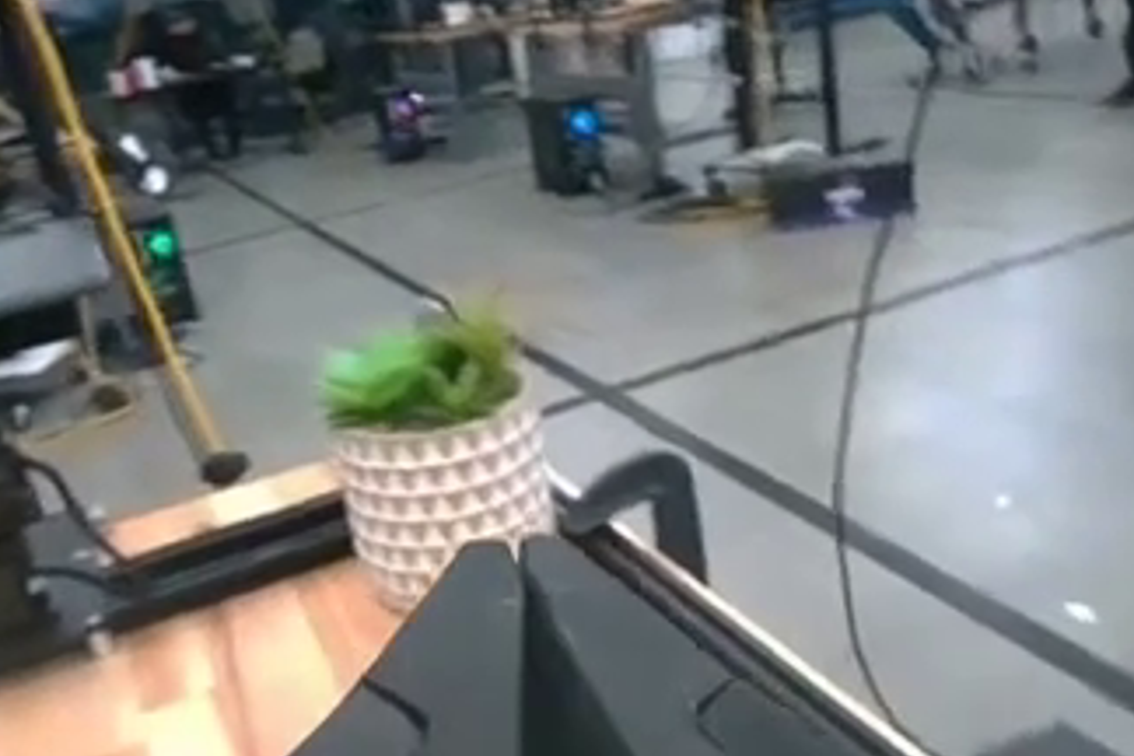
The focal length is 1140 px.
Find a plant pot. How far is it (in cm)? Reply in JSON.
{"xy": [442, 488], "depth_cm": 67.1}
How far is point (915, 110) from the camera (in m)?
5.61
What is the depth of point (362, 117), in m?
6.88
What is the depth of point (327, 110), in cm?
672.3
